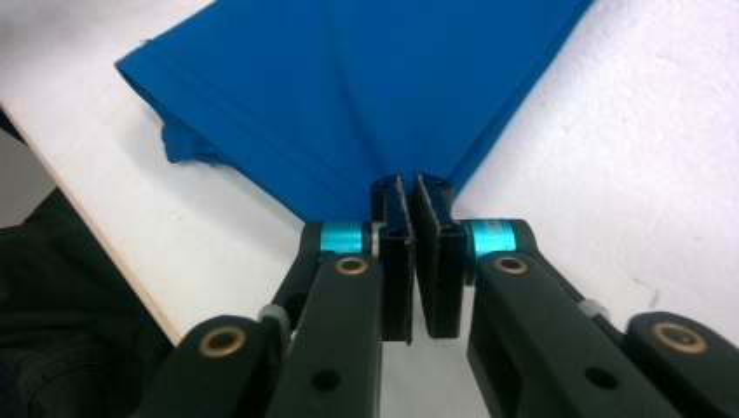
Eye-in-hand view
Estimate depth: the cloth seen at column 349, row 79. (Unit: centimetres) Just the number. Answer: 15.5
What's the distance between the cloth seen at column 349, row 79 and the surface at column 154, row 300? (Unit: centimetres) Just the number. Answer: 11.5
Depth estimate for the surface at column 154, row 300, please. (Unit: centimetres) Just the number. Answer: 14.3
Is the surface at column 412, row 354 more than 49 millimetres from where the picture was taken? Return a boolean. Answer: true
